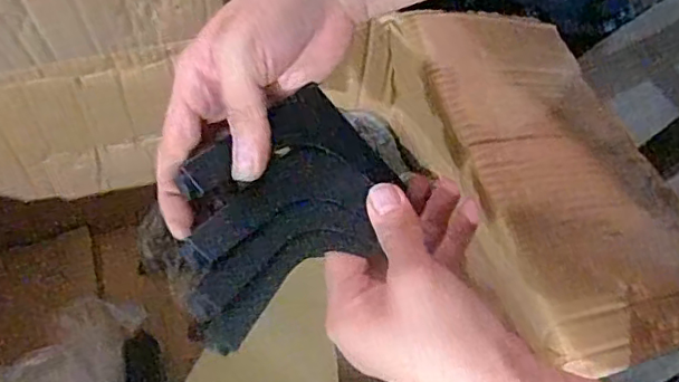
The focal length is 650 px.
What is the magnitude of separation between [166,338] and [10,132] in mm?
229

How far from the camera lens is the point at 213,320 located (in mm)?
338

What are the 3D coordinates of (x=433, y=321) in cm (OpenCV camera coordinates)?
(4.1, 5.7, 28.7)

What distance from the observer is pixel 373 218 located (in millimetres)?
340

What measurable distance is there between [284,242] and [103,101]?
11.70 inches

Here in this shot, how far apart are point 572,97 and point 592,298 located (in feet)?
0.65

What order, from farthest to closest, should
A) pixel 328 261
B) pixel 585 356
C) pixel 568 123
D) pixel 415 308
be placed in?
pixel 568 123 → pixel 585 356 → pixel 328 261 → pixel 415 308

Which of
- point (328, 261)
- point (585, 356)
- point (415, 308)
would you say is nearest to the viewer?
point (415, 308)

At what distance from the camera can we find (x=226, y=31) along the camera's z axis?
32.7 cm

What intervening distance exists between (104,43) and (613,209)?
15.63 inches

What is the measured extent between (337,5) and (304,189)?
0.333 ft

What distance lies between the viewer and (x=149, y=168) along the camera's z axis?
66.4 cm

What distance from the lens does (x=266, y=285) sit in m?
0.35

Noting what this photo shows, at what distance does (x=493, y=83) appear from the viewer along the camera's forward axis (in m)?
0.52

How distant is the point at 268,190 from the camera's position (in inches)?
14.40

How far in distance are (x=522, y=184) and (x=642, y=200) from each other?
0.327 feet

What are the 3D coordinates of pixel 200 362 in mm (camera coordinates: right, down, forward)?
(-115, 142, 542)

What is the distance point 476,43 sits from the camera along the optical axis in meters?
0.55

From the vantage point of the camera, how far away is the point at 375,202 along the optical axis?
0.34 m

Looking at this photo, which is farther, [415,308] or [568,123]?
[568,123]

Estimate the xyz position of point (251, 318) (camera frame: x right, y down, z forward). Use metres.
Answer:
(-0.046, 0.066, 0.340)

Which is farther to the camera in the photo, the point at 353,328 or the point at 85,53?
the point at 85,53
